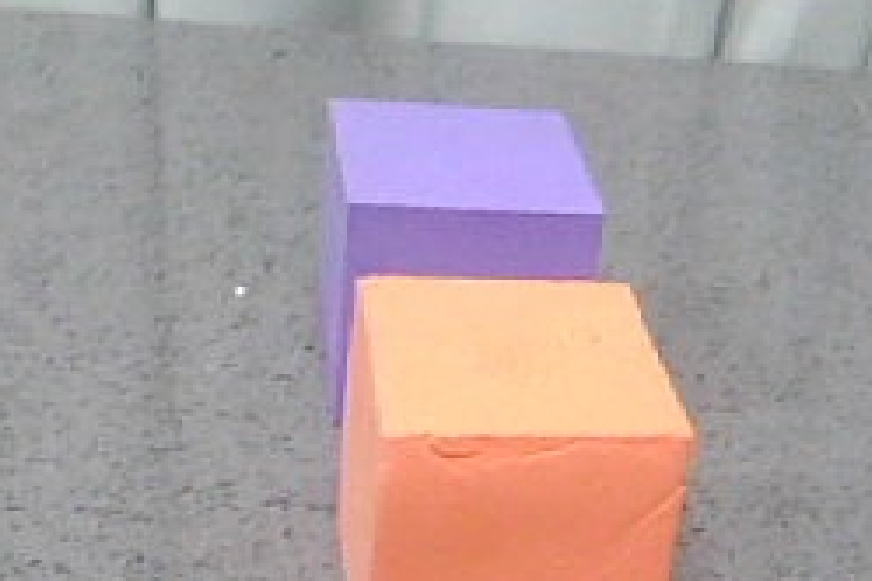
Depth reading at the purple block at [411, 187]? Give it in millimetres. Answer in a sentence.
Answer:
The camera is separated from the purple block at [411, 187] by 394 millimeters.
